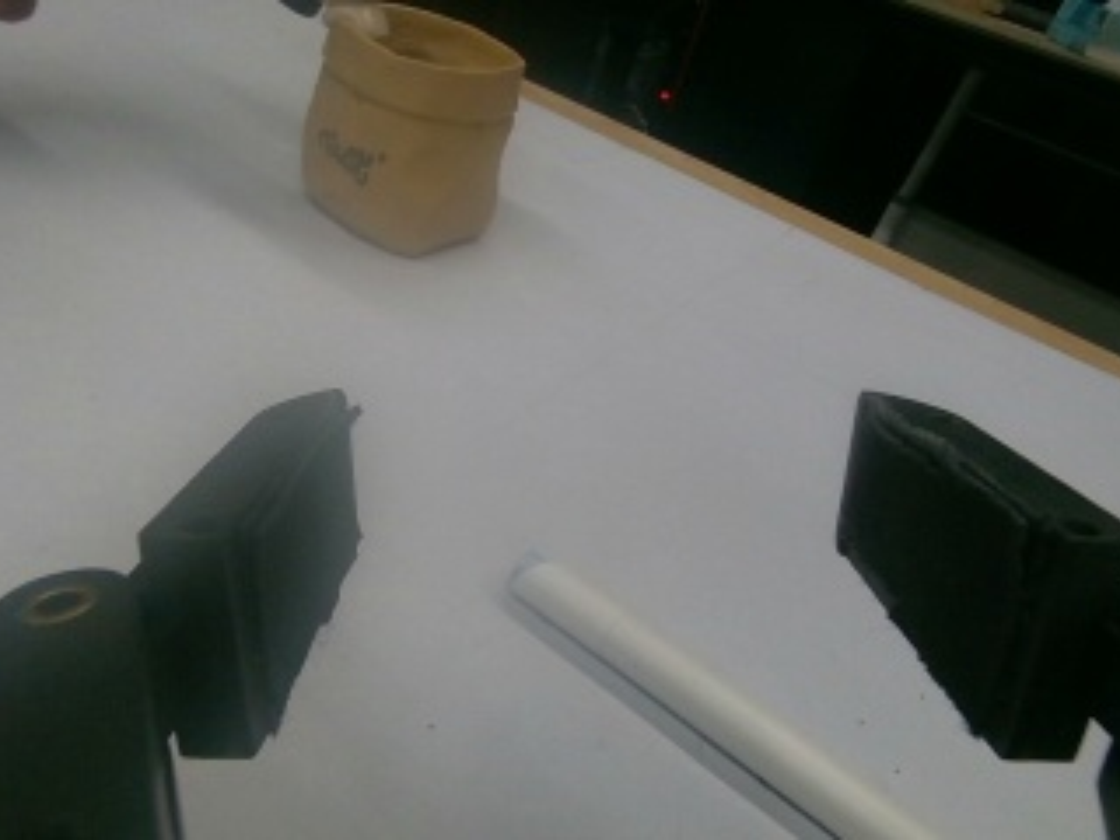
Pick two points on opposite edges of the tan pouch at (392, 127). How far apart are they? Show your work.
Physical span: about 7.9 cm
Edge pixels: (308, 109), (503, 151)
Span in pixels = sqrt((503 - 308)^2 + (151 - 109)^2) = 199 px
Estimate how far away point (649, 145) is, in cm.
56.0
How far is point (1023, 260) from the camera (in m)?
1.487
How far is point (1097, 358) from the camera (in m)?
0.420
